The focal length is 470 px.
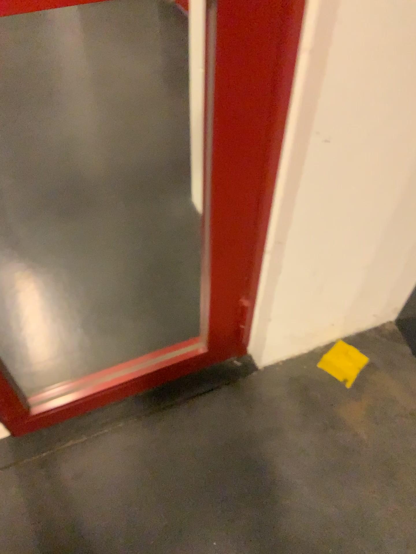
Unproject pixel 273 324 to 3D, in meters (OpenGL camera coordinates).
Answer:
(0.17, -0.14, -1.22)

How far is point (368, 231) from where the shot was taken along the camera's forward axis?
105 cm

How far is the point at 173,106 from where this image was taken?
89.5 inches

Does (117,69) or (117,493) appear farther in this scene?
(117,69)

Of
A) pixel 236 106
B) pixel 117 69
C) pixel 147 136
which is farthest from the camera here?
pixel 117 69

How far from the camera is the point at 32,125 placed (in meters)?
2.16

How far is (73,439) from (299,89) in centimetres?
101

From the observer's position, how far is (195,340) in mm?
1311

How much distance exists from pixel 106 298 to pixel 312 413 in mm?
730

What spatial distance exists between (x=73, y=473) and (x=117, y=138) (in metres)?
1.45

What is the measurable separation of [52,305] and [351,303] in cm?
92

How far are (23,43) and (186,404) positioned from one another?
2388 millimetres

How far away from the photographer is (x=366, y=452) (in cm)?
122

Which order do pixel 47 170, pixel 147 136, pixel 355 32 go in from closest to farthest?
pixel 355 32 → pixel 47 170 → pixel 147 136

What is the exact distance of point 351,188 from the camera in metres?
0.90

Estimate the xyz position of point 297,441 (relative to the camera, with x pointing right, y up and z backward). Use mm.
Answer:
(236, -449, -1229)

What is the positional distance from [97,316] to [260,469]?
2.21ft

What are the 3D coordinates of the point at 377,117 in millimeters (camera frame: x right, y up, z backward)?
(287, 261, -788)

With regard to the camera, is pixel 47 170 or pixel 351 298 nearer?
pixel 351 298

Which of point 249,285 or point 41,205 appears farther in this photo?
point 41,205

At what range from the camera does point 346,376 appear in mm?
1324

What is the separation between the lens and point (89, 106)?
2.27 m

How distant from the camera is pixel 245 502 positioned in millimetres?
1131
